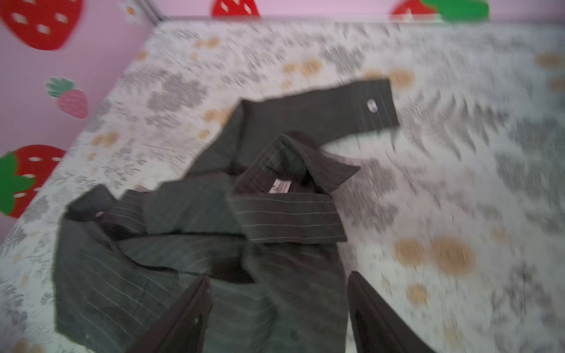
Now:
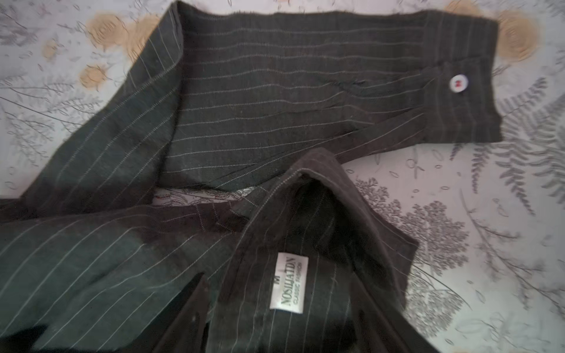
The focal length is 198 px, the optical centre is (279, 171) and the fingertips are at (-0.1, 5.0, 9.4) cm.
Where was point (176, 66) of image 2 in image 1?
[240, 121]
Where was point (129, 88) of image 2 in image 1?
[221, 132]
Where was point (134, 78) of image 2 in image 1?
[222, 130]
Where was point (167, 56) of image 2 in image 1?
[236, 118]
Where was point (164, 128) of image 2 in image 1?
[233, 147]
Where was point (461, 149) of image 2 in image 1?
[382, 133]
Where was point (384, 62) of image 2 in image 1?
[335, 105]
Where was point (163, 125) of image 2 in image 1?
[234, 145]
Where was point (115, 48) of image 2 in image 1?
[213, 121]
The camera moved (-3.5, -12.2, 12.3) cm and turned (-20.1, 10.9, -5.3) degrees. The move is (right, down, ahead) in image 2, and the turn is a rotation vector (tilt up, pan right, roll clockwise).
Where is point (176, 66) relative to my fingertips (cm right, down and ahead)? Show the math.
Match in image 1: (240, 121)
Lens distortion: small
Without the rotation = (240, 121) rotated by (20.1, -10.9, 5.3) degrees = (197, 23)
Parallax in y = 23 - 66 = -43 px
Pixels from centre = 23 - 171 = -148 px
Depth = (focal length * move down - pixels from centre * move ahead) / parallax = (198 * (-12.2) - (-148) * 12.3) / (-43) = (-2415.6 - (-1820.4)) / (-43) = -595.2 / (-43) = 13.8 cm
Right of the camera: about -7.2 cm
Down from the camera: about -6.9 cm
From the fingertips = (right, down, depth) - fingertips = (-7.2, -6.9, 13.8) - (-0.1, 5.0, 9.4) = (-7.1, -11.9, 4.4) cm
Between the fingers? no
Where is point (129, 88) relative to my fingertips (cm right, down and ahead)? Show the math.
Match in image 1: (221, 132)
Lens distortion: small
Without the rotation = (221, 132) rotated by (20.1, -10.9, 5.3) degrees = (172, 34)
Parallax in y = 34 - 88 = -54 px
Pixels from centre = 34 - 171 = -137 px
Depth = (focal length * move down - pixels from centre * move ahead) / parallax = (198 * (-12.2) - (-137) * 12.3) / (-54) = (-2415.6 - (-1685.1)) / (-54) = -730.5 / (-54) = 13.5 cm
Right of the camera: about -10.3 cm
Down from the camera: about -5.4 cm
From the fingertips = (right, down, depth) - fingertips = (-10.3, -5.4, 13.5) - (-0.1, 5.0, 9.4) = (-10.2, -10.4, 4.1) cm
Between the fingers? no
